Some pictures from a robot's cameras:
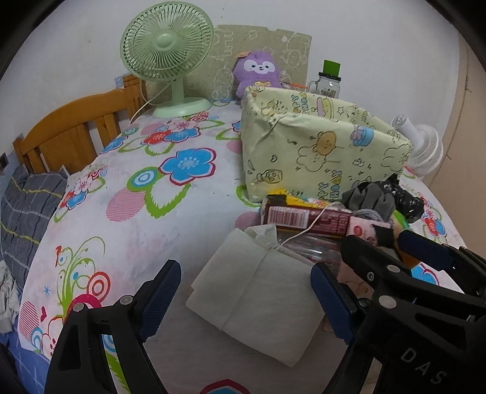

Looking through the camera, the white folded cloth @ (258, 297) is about 10.8 centimetres away.
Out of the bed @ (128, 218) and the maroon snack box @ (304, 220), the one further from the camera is the bed.
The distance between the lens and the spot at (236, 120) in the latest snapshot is 39.1 centimetres.
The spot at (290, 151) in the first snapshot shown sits 15.1 centimetres from the camera.
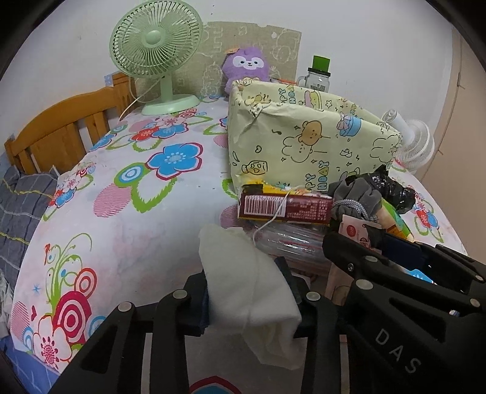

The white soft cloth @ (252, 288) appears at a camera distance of 7.7 centimetres.
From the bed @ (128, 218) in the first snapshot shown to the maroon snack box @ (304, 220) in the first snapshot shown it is 17.9 centimetres.
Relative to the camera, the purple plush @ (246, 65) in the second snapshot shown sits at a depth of 41.0 centimetres.
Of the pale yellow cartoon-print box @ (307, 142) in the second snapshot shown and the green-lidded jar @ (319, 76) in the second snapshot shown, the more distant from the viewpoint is the green-lidded jar.
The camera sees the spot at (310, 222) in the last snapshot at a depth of 13.5 centimetres.
